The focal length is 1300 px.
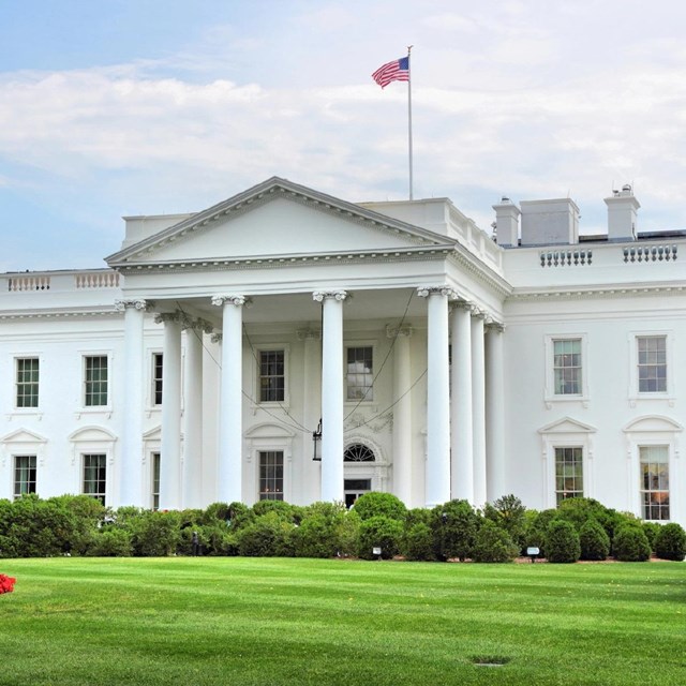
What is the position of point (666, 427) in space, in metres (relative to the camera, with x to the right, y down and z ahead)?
(10.96, 2.85, 44.22)

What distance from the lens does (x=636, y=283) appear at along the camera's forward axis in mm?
44719

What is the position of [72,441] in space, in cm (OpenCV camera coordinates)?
(-1051, 381, 5062)

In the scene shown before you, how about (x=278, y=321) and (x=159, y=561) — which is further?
(x=278, y=321)

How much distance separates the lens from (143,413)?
45000 millimetres

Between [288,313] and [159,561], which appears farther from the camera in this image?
[288,313]

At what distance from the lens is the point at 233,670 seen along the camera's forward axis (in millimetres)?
13516

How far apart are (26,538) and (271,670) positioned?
20926mm

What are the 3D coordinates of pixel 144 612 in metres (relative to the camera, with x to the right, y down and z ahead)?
(-2.74, 3.72, 17.98)

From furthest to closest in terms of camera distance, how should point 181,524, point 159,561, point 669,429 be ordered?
point 669,429, point 181,524, point 159,561

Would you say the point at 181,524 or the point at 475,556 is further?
the point at 181,524

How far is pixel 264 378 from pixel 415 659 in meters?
34.2

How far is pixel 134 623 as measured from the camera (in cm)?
1686

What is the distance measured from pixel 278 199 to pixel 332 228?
2035 millimetres

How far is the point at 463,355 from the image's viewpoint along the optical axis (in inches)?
1602

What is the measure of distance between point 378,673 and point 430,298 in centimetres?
2618

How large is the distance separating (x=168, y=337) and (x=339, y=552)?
12.5 meters

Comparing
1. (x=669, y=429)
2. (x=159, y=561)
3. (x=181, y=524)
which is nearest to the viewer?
(x=159, y=561)

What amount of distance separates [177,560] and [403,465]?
16.1 metres

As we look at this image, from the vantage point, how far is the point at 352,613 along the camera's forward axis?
17812mm

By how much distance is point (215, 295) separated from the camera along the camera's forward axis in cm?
4100

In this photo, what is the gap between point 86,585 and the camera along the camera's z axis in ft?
71.7

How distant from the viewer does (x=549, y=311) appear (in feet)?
151
